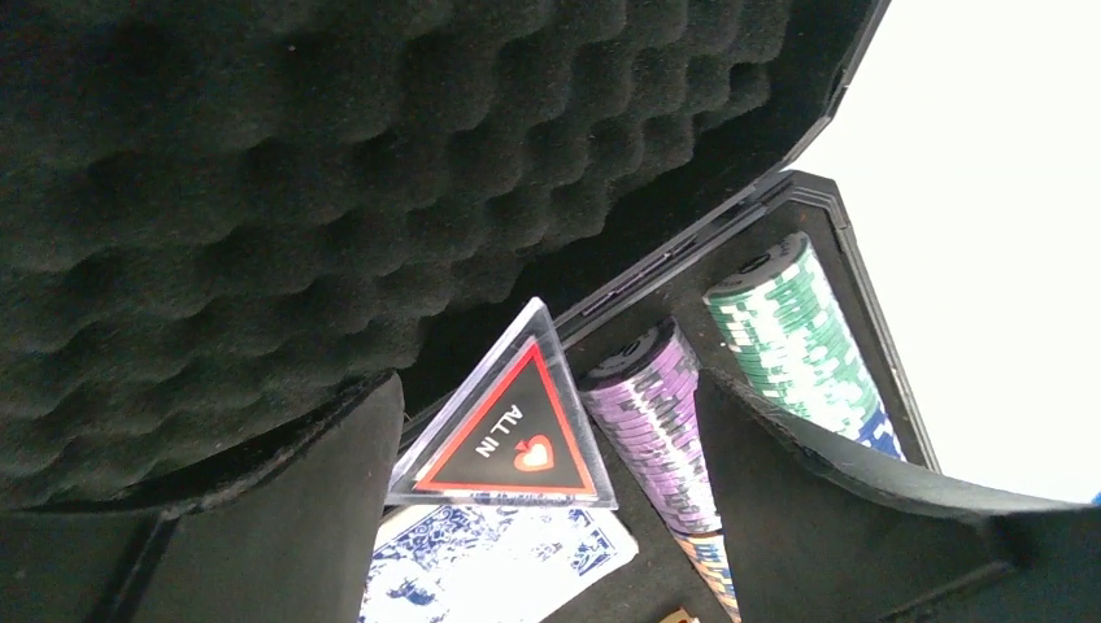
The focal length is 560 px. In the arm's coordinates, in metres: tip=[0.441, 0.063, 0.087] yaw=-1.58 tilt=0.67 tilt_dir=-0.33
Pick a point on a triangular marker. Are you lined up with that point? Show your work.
Triangular marker: at (509, 434)
Where the gripper would land if lowered straight down: (541, 370)
Offset right in the picture ~ -0.009 m
Offset up in the picture ~ -0.018 m
Picture right, in the arm's axes = (cos(yaw), sin(yaw)) = (cos(-1.58), sin(-1.58)) = (-0.009, -1.000)
Picture up, in the arm's axes = (-sin(yaw), cos(yaw)) = (1.000, -0.009)
Move = offset right * picture right + offset up * picture up = -0.009 * (-0.009, -1.000) + (-0.018) * (1.000, -0.009) = (-0.018, 0.009) m
Target = tip + move = (0.441, 0.063) + (-0.018, 0.009) = (0.423, 0.072) m
Distance to move = sqrt((-0.018)**2 + 0.009**2) = 0.02012 m
Lined up (within 0.02 m)? 0.02012 >= 0.02, so no
